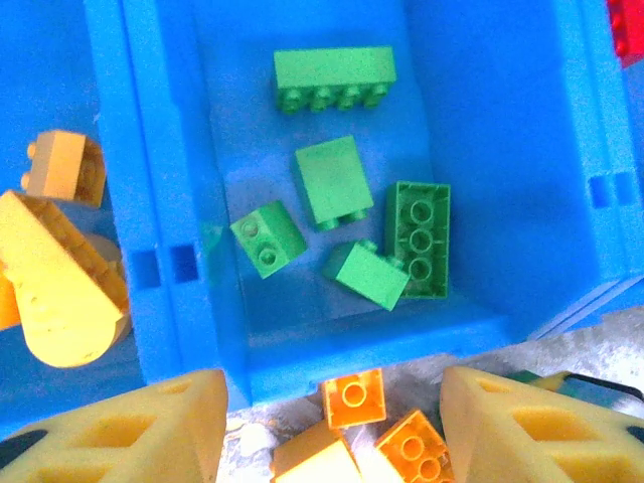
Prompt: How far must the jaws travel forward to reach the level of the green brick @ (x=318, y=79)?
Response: ~14.8 centimetres.

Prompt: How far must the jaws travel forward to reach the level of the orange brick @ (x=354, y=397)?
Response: ~8.9 centimetres.

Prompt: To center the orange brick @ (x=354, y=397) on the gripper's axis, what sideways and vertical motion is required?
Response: Right: 1.3 centimetres, then down: 9.8 centimetres.

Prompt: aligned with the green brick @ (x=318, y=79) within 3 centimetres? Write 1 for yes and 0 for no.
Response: 0

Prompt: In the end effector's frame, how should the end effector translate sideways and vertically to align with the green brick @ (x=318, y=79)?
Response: Left: 0.7 centimetres, then up: 6.0 centimetres.

